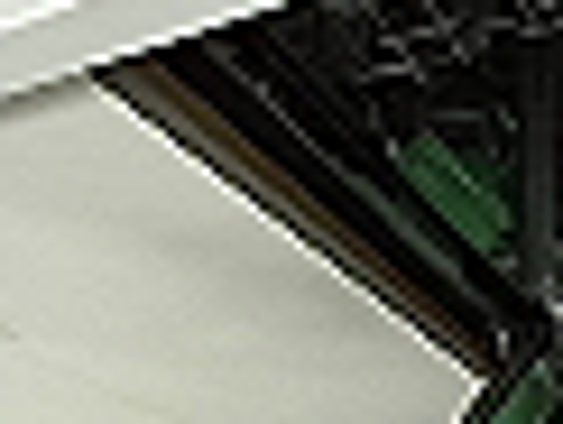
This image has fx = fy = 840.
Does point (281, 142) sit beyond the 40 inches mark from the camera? no
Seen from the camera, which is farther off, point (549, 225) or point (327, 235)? Farther: point (549, 225)
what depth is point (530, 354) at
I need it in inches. Around 29.6 inches.
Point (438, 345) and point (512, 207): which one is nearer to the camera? Point (438, 345), by the look of it.
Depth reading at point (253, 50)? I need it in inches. The camera is 21.8 inches from point (253, 50).
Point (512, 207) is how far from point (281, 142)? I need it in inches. Just about 16.3 inches.
